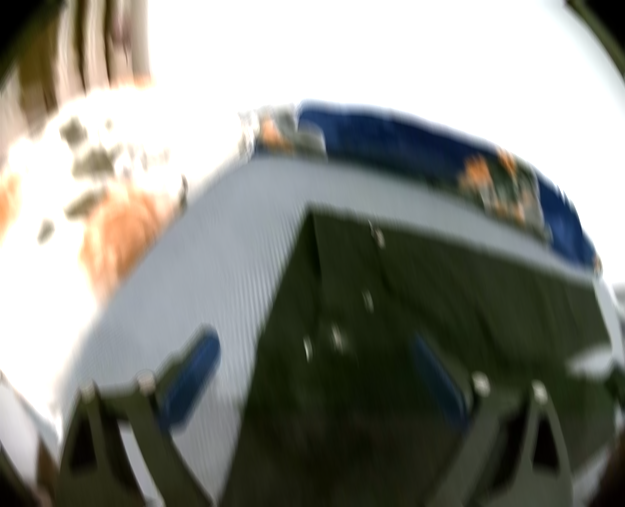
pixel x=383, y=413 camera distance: 16.8 cm
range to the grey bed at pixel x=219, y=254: 27.8 cm
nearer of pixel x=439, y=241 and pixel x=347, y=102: pixel x=439, y=241
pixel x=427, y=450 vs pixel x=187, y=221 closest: pixel x=427, y=450
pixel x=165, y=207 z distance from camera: 28.5 cm
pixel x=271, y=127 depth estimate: 42.2 cm
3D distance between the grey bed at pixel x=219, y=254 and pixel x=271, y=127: 30.1 cm
